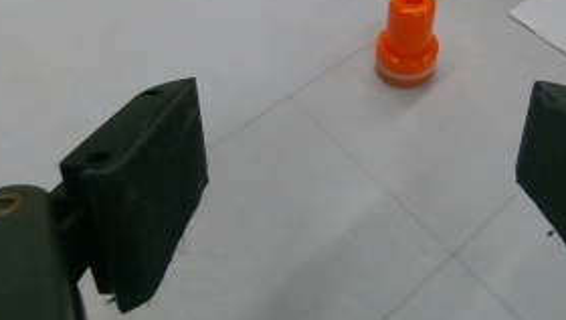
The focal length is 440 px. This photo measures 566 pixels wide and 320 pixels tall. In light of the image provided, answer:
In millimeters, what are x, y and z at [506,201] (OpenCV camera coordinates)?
(79, 15, 148)

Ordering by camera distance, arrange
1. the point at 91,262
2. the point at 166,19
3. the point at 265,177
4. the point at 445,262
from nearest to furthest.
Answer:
the point at 91,262 → the point at 445,262 → the point at 265,177 → the point at 166,19

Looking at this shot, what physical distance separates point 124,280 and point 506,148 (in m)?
0.139

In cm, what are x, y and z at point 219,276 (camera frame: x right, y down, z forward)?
(-2.0, 3.8, 14.8)

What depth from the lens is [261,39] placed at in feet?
0.674

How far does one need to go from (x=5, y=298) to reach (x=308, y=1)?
192mm

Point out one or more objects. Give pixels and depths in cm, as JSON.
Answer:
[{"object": "stamp", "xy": [409, 35], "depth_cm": 16.2}]

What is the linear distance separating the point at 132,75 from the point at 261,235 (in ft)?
0.328

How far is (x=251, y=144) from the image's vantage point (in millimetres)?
175

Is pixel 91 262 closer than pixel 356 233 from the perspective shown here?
Yes

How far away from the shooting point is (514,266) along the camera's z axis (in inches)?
5.34

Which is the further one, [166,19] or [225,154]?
[166,19]

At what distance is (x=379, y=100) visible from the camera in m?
0.179

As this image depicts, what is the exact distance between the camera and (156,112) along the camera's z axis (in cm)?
9.0

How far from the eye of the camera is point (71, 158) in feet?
0.251

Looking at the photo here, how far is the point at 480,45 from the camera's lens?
187 mm

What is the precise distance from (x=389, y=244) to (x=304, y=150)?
4.9 cm

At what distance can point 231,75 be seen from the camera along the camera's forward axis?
0.641ft
